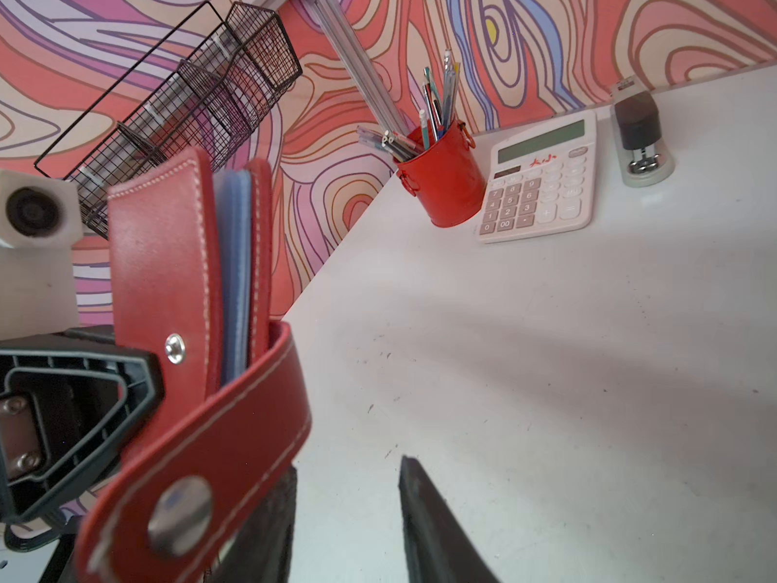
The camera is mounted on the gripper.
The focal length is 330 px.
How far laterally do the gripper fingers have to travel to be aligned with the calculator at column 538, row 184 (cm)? Approximately 23.3 cm to the right.
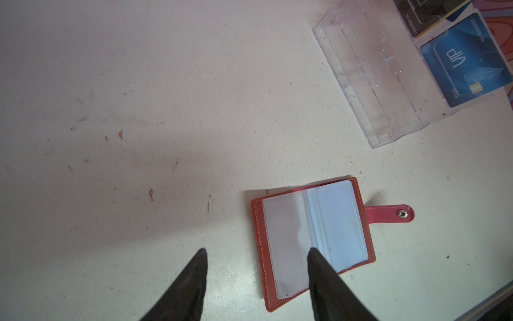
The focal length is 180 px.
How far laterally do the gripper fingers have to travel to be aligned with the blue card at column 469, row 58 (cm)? Approximately 26.3 cm to the right.
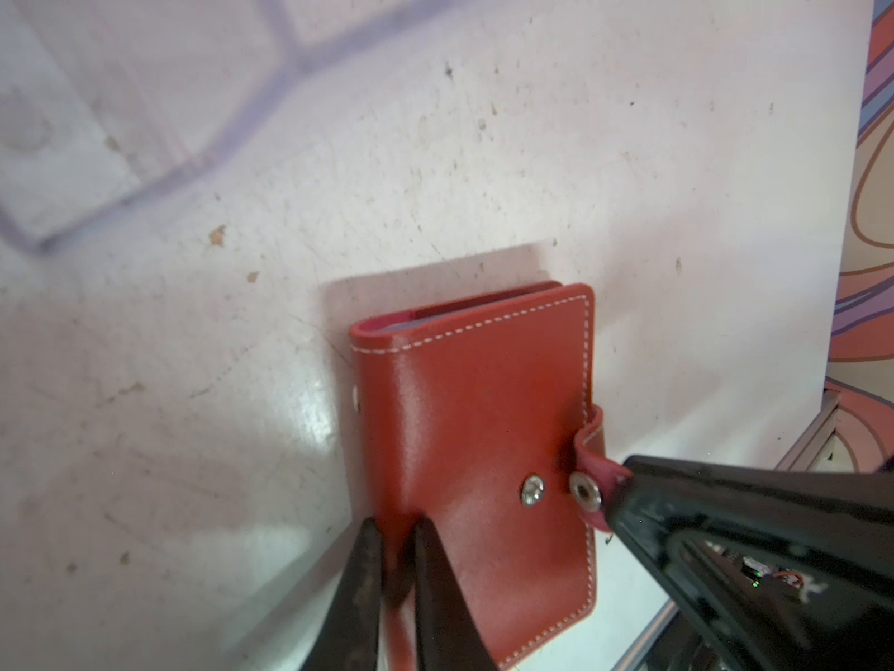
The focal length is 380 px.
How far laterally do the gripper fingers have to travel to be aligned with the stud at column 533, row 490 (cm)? Approximately 4.0 cm to the right.
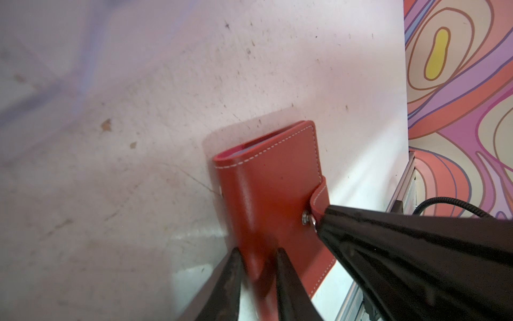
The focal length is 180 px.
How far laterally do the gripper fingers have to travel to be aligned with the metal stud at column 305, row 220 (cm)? Approximately 2.9 cm to the right.
